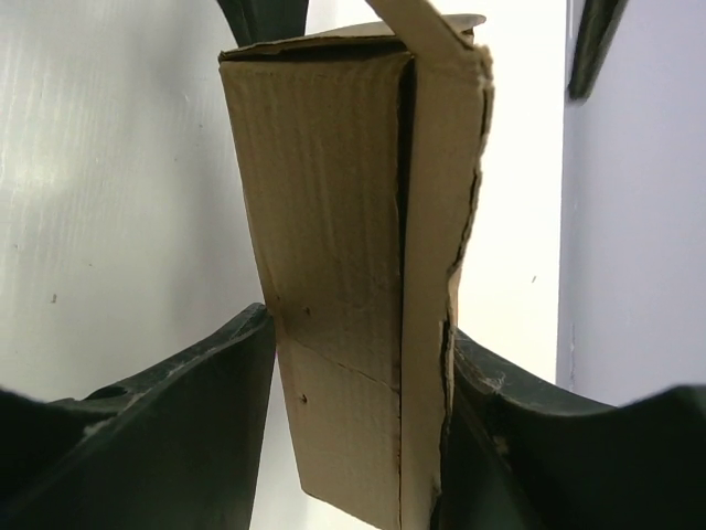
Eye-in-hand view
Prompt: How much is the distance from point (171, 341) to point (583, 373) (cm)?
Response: Just about 54.3cm.

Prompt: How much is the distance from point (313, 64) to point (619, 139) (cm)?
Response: Just about 62.3cm.

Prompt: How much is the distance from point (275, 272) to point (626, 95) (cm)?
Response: Just about 64.1cm.

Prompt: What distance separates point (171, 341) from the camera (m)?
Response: Looks like 0.234m.

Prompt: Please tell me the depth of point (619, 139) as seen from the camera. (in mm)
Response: Roughly 574mm from the viewpoint.

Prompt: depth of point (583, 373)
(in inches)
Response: Depth: 22.7in.

